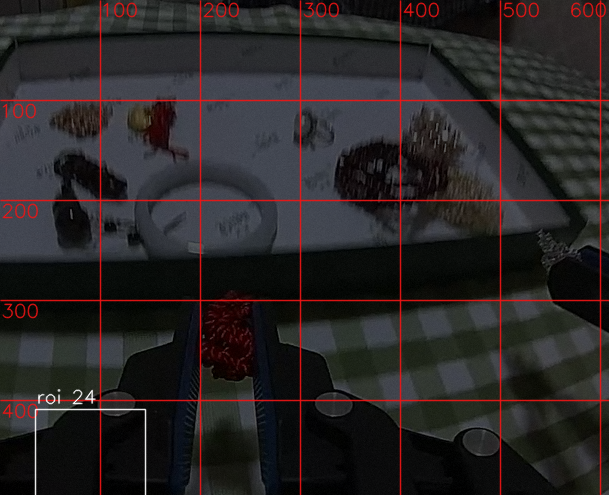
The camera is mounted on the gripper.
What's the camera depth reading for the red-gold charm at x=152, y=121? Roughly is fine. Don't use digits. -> Two hundred sixty-eight millimetres
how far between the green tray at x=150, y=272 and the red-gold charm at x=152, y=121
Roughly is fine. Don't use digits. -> One hundred thirty-three millimetres
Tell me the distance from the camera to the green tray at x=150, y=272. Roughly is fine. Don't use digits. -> One hundred seventy-one millimetres
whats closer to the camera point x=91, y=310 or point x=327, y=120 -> Point x=91, y=310
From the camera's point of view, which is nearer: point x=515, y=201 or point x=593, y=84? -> Point x=515, y=201
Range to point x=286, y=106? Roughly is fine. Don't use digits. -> Three hundred fourteen millimetres
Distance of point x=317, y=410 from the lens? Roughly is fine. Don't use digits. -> Seventy-nine millimetres
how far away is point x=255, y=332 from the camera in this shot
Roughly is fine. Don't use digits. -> One hundred five millimetres
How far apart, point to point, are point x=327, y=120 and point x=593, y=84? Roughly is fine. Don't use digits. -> Four hundred forty-nine millimetres
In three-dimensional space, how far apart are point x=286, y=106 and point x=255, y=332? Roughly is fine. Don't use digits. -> Two hundred thirty-eight millimetres
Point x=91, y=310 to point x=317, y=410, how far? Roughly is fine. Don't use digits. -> One hundred forty millimetres
